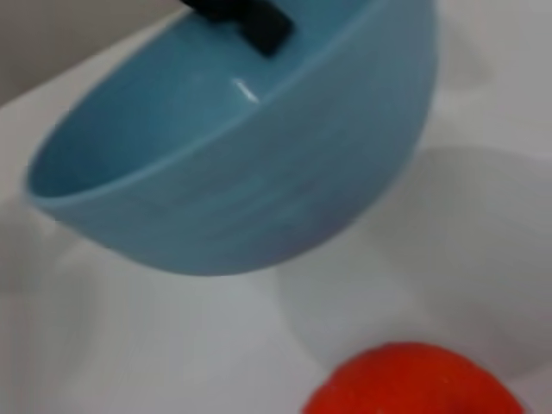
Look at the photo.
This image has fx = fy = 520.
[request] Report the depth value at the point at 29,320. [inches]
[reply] 14.1 in
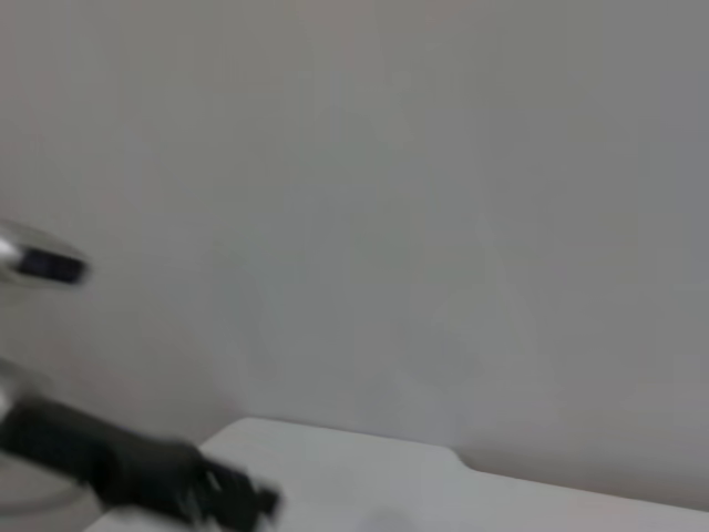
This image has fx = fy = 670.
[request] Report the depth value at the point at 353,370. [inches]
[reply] 26.5 in
